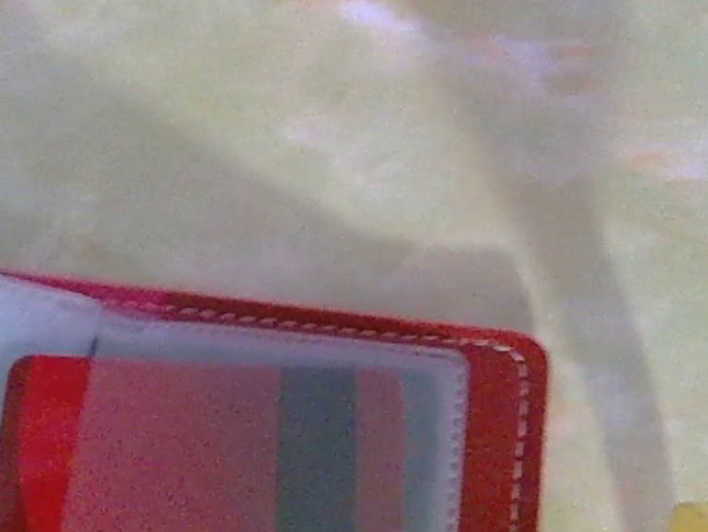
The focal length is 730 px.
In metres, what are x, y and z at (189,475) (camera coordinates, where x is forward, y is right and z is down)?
(0.099, -0.023, 0.029)

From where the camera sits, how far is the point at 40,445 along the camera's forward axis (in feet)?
0.327

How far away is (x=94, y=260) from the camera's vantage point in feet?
0.366

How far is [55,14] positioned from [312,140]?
0.156ft

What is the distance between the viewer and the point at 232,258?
0.367ft

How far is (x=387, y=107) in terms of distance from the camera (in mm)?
115

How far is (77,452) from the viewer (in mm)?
100

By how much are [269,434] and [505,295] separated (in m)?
0.041

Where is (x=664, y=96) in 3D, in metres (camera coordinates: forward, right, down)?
(0.115, 0.048, -0.027)

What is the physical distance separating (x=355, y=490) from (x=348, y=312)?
26 millimetres

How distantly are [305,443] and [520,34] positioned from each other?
71mm

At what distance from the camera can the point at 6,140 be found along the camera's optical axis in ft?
0.373

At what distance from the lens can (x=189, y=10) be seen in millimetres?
116

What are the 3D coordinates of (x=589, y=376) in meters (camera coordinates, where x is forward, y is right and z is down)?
(0.111, 0.035, 0.016)

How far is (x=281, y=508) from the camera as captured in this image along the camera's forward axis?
0.099 metres

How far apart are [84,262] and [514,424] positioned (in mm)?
69

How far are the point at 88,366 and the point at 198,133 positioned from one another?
4.0cm

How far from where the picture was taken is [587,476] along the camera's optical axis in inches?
4.29
